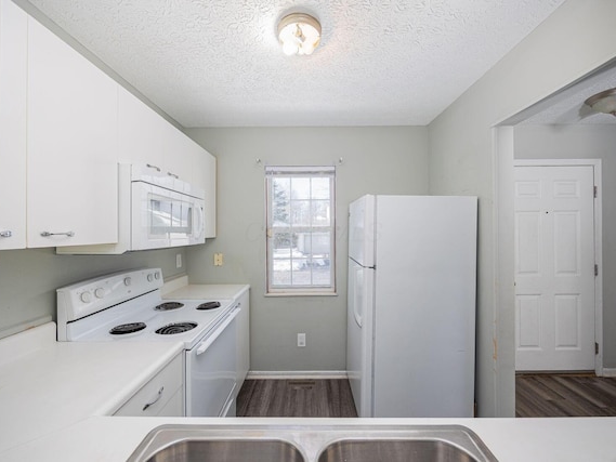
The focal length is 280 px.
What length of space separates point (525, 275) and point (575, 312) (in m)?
0.58

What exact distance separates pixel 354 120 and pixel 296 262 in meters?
1.49

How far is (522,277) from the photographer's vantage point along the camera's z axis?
8.92ft

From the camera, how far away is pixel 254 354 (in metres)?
2.79

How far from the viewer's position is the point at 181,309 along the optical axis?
199 centimetres

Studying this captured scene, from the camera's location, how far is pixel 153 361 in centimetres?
118

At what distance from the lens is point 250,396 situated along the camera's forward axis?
2.47 metres

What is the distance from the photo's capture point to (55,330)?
1400 mm

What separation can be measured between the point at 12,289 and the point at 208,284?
1627 mm

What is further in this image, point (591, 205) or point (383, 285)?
point (591, 205)

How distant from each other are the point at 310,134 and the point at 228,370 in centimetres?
217

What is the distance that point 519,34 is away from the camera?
1461 millimetres

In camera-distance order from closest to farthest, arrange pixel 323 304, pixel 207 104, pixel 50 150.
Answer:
pixel 50 150 → pixel 207 104 → pixel 323 304

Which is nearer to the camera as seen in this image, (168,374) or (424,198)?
(168,374)

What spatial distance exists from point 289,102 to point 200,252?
64.5 inches

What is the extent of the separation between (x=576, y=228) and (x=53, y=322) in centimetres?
406

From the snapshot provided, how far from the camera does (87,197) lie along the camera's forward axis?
122 centimetres

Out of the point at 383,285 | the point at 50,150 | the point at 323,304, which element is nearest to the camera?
the point at 50,150

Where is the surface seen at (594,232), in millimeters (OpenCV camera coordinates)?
(2749, 11, 2663)

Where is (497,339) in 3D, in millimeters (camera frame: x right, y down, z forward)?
(1164, 664, 1717)

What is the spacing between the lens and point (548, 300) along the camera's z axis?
106 inches

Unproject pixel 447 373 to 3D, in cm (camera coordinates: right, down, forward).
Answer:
(94, 96, 189)

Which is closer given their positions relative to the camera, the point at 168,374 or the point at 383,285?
the point at 168,374
